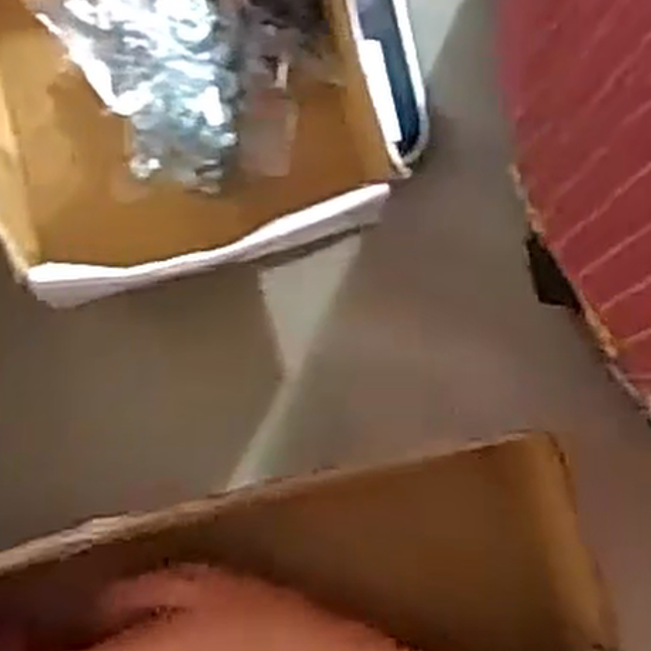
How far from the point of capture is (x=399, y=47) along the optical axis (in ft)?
1.781

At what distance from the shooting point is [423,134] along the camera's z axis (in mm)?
539

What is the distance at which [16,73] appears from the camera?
0.508 m

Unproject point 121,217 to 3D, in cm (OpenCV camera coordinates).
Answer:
(-9.5, -5.1, 51.1)

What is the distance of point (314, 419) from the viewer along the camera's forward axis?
502 mm

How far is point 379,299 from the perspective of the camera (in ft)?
1.732

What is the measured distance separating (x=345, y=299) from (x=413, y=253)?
0.135 ft

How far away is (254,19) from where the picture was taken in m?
0.484

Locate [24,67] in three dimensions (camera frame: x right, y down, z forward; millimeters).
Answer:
(-142, -121, 509)

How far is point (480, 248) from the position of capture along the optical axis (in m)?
0.538

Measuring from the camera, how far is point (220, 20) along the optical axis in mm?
484

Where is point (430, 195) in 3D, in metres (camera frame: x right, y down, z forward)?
(0.051, -0.065, 0.541)

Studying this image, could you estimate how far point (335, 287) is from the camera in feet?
1.730
